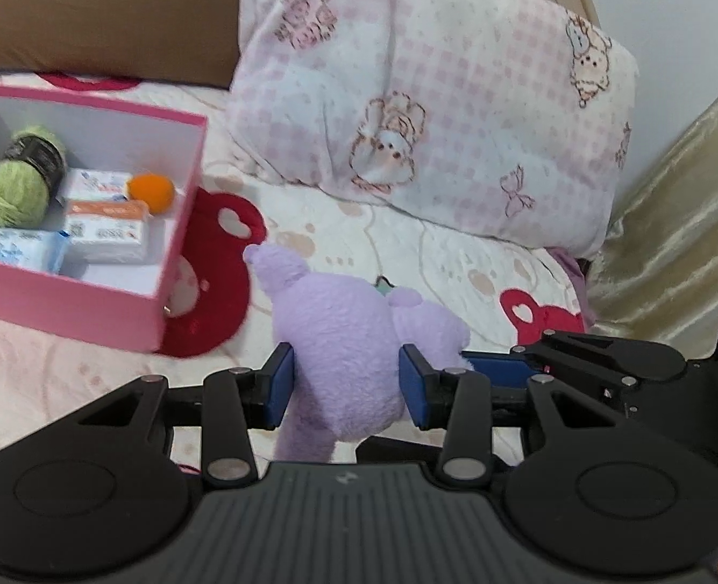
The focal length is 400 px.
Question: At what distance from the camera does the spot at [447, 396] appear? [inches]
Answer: 4.3 inches

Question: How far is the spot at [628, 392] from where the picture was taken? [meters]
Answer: 0.143 meters

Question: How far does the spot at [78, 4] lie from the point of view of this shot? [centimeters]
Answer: 32.5 centimeters

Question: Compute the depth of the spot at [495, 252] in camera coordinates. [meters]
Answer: 0.587 meters

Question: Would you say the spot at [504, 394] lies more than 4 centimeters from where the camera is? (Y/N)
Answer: Y

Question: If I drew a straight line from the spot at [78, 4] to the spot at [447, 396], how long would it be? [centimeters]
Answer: 60.4 centimeters

